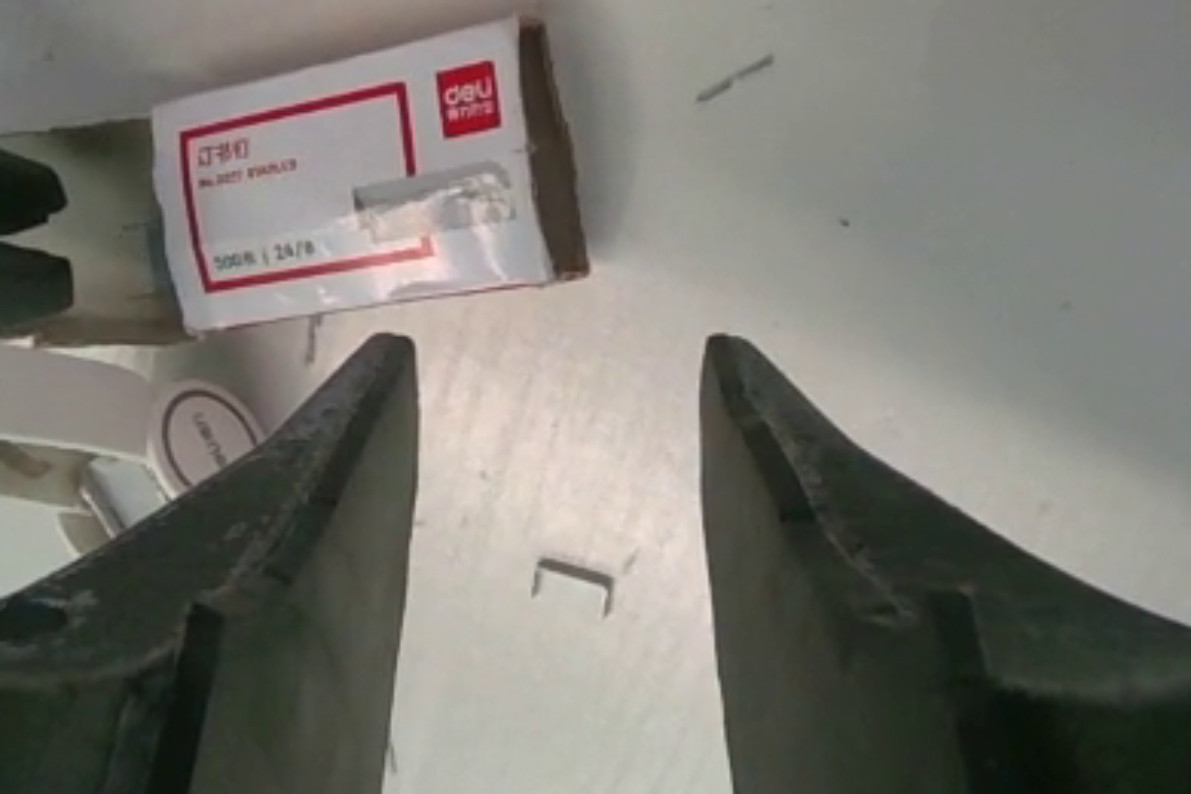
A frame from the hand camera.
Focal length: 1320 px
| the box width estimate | 4 centimetres |
